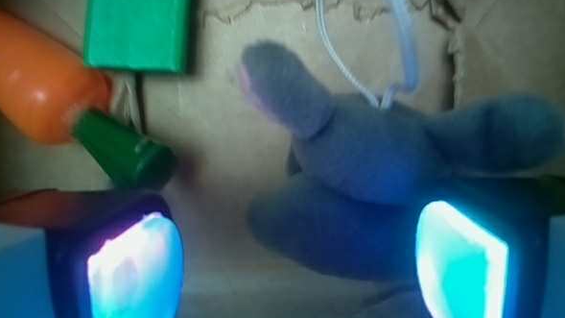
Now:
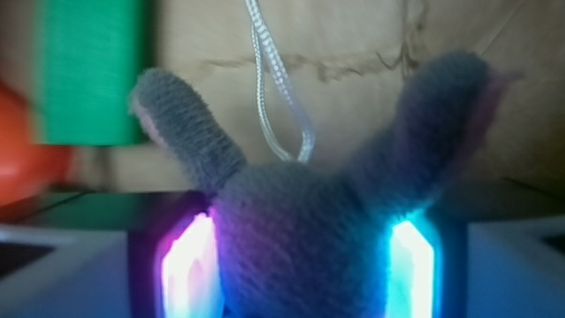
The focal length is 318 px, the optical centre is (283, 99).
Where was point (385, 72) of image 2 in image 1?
[414, 13]
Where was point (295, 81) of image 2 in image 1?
[332, 18]
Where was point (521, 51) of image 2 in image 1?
out of view
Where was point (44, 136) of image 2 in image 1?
[96, 58]
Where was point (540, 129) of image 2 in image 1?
[543, 67]
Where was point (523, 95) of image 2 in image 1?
[529, 37]
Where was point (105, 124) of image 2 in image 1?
[159, 47]
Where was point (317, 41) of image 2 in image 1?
out of view
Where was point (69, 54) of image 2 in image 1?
out of view
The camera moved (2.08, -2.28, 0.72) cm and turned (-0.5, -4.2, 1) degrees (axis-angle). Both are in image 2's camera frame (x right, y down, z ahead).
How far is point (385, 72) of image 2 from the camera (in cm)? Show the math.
Match in image 1: (414, 13)
Lens distortion: small
Corrected for the turn = (414, 13) rotated by (0.5, 4.2, -1) degrees = (441, 4)
Parallax in y = 4 - 72 = -68 px
Pixels from centre = 4 - 99 = -95 px
Depth = (focal length × move down - pixels from centre × move ahead) / parallax = (318 × (-2.28) - (-95) × 0.72) / (-68) = (-725.04 - (-68.4)) / (-68) = -656.64 / (-68) = 9.7 cm
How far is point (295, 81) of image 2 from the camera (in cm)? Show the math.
Match in image 1: (332, 18)
Lens distortion: small
Corrected for the turn = (332, 18) rotated by (0.5, 4.2, -1) degrees = (355, 13)
Parallax in y = 13 - 81 = -68 px
Pixels from centre = 13 - 99 = -86 px
Depth = (focal length × move down - pixels from centre × move ahead) / parallax = (318 × (-2.28) - (-86) × 0.72) / (-68) = (-725.04 - (-61.92)) / (-68) = -663.12 / (-68) = 9.8 cm
